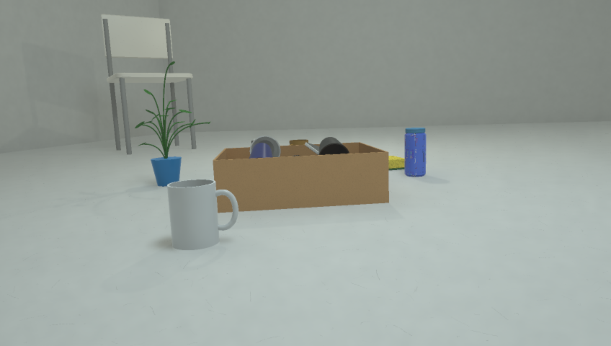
<question>From where this photo was taken, how far away is the mug located at (197, 213)? A rough figure will do.</question>
<answer>71 cm</answer>
<question>Tell me if the point at (415, 204) is beyond 150 cm from the camera. Answer yes or no.</question>
<answer>no</answer>
<question>Looking at this photo, what's the depth of the jar located at (415, 152)? A rough figure will do.</question>
<answer>133 cm</answer>
<question>Who's closer to the camera, the point at (9, 228) or the point at (173, 157)?</question>
<answer>the point at (9, 228)</answer>
